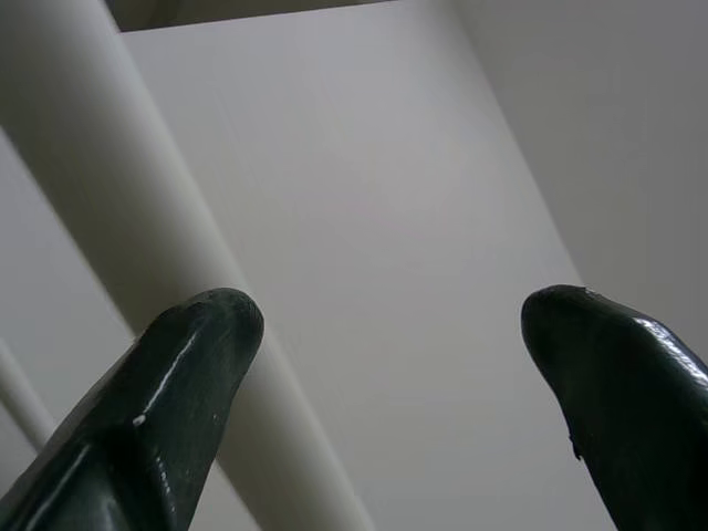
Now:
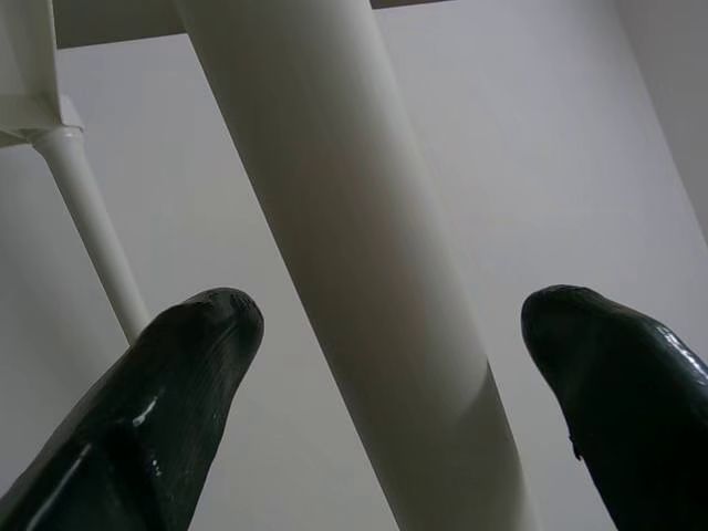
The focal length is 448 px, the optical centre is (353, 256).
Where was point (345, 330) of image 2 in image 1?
moved
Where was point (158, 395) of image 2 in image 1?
on the gripper
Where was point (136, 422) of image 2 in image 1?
on the gripper
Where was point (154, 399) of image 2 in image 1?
on the gripper
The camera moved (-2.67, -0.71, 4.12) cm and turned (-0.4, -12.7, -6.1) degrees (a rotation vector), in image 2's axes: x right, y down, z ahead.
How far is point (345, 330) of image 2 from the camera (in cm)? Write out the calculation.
Same point in image 1: it moved, so can't triangulate
Depth ≈ 8.3 cm
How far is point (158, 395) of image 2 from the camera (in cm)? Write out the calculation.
Same point in image 1: it moves with the camera, so can't triangulate
Depth ≈ 6.2 cm
